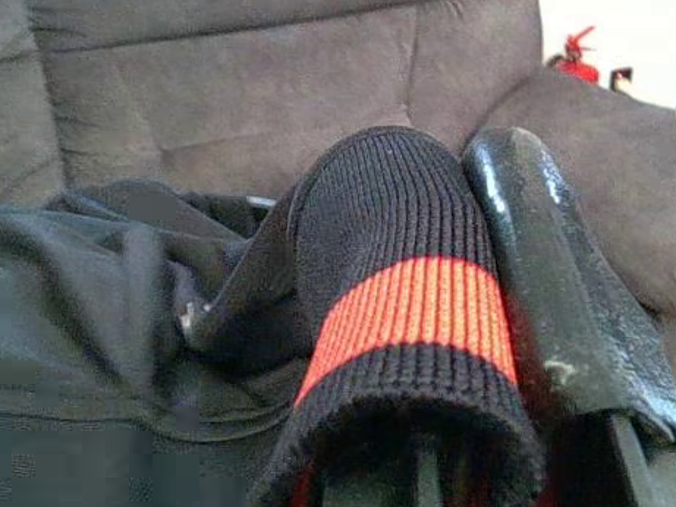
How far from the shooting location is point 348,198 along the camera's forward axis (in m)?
0.082

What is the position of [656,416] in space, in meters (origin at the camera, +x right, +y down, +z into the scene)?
(0.040, 0.021, 0.073)

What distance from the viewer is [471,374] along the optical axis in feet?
0.244

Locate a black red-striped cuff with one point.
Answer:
(411, 309)

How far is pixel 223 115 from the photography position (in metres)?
0.944

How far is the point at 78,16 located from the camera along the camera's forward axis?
0.921 meters

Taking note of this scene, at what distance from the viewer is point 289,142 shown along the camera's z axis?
3.146 feet

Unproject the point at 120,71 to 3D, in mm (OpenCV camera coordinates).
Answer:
(-336, -285, 935)

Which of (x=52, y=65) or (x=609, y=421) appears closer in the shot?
(x=609, y=421)

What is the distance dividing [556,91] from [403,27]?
0.287 meters

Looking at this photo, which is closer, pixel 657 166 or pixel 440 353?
pixel 440 353

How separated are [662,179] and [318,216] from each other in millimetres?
776

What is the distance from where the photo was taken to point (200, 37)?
3.087 feet

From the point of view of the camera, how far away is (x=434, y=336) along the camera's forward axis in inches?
3.05

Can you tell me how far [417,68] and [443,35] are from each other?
78mm

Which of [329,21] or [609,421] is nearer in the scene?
[609,421]

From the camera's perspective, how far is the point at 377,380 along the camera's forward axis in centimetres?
7.3

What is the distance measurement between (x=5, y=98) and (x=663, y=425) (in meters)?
1.037
